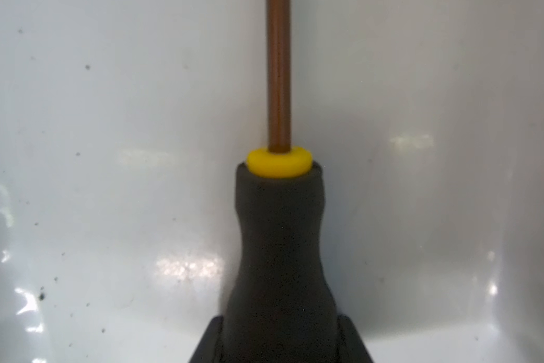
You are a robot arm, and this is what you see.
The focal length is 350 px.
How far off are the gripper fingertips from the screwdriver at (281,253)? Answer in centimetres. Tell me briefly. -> Right now, the screwdriver at (281,253) is 3.3 centimetres from the gripper tips.
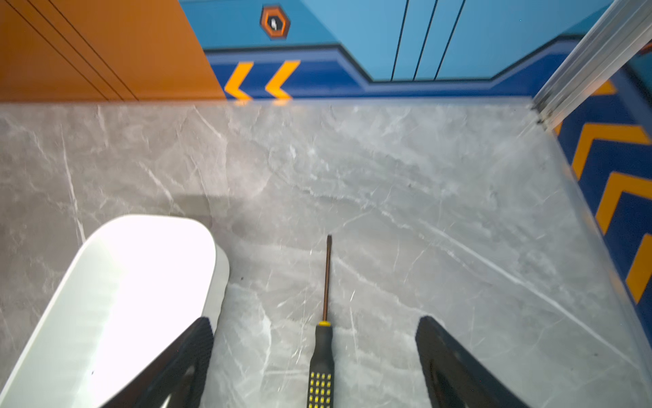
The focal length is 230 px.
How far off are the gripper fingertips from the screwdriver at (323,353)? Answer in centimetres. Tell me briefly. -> Right now, the screwdriver at (323,353) is 16.8 centimetres from the gripper tips.
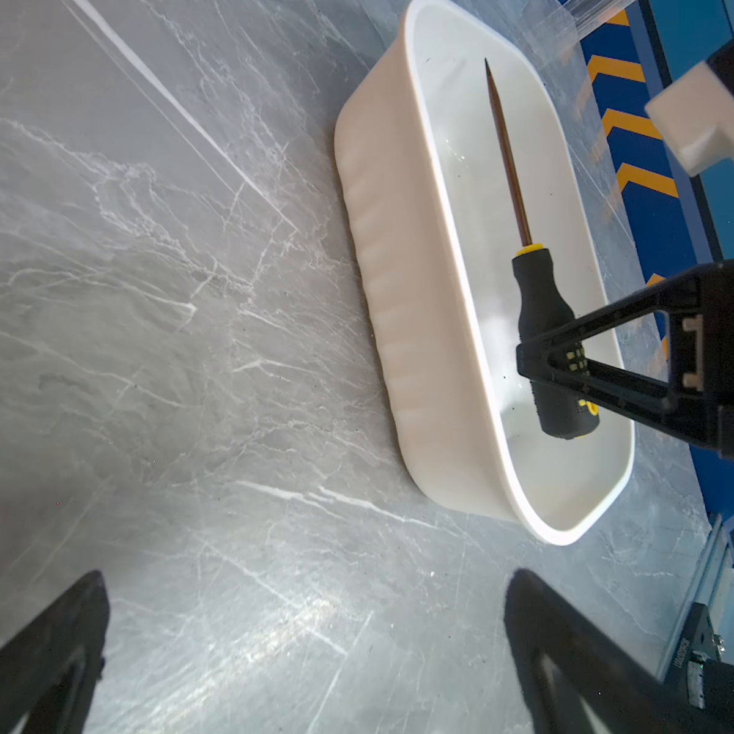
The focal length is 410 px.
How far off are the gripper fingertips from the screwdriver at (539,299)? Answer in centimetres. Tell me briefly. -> Right now, the screwdriver at (539,299) is 18.7 centimetres from the gripper tips.
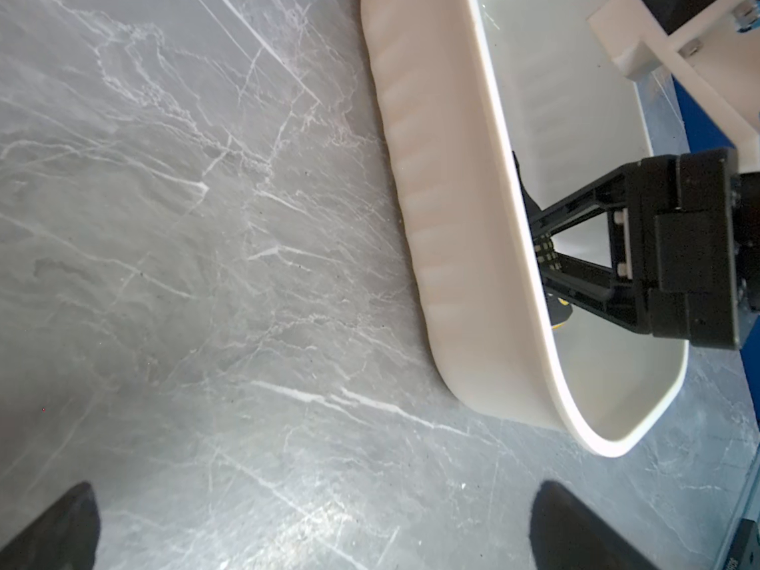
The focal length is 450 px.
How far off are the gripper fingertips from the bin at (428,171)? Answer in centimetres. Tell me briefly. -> Right now, the bin at (428,171) is 13.4 centimetres from the gripper tips.
